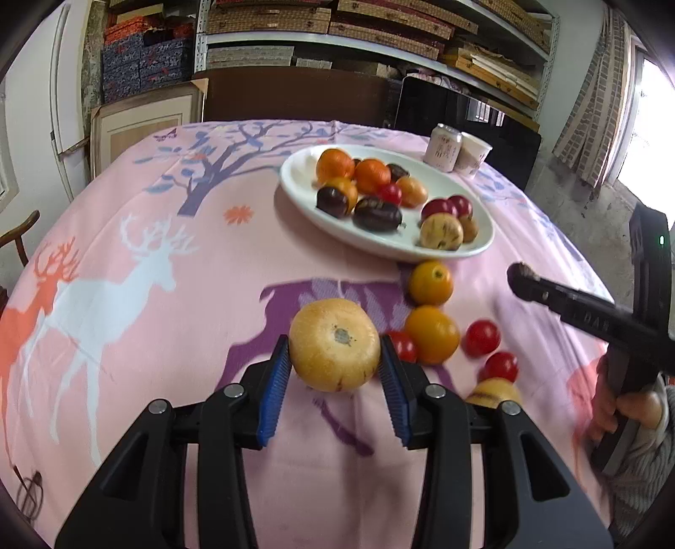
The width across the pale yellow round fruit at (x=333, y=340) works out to 1.5 inches.
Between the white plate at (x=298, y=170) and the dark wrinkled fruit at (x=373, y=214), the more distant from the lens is the white plate.
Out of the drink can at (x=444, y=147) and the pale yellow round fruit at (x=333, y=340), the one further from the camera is the drink can.
